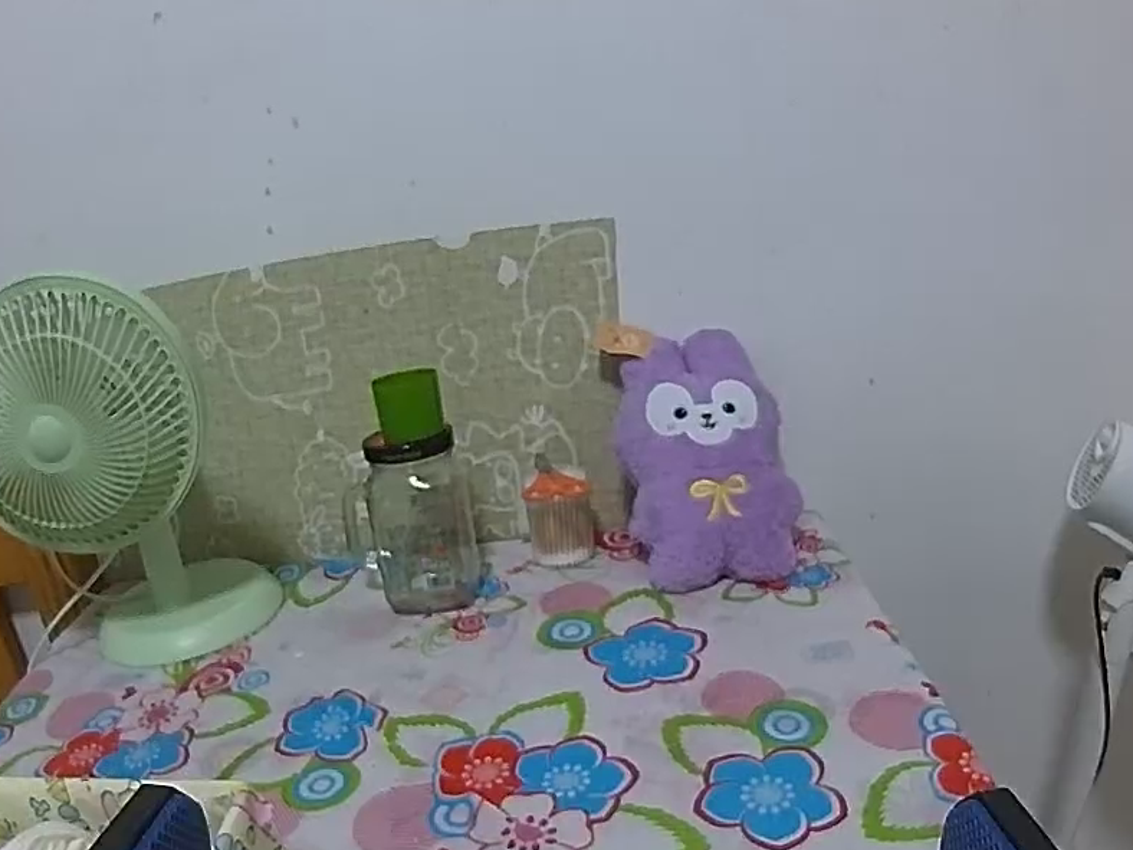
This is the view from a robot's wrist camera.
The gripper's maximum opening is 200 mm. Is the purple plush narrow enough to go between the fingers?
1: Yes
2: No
1
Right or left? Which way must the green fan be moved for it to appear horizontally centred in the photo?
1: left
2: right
2
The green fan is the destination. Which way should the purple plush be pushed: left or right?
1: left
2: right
1
